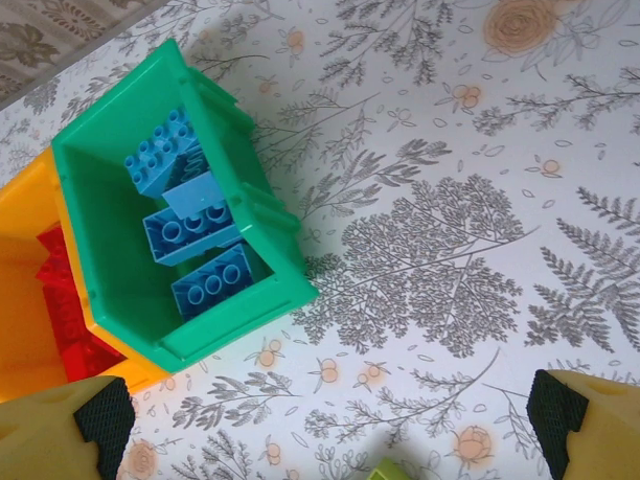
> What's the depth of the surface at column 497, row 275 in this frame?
23.2 centimetres
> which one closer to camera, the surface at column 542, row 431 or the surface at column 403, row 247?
the surface at column 542, row 431
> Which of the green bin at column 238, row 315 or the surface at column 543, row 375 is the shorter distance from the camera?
the surface at column 543, row 375
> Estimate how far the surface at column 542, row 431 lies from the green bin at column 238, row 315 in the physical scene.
19.3 centimetres
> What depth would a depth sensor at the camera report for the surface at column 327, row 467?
25.8 centimetres
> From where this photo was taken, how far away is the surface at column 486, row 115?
24.6 centimetres
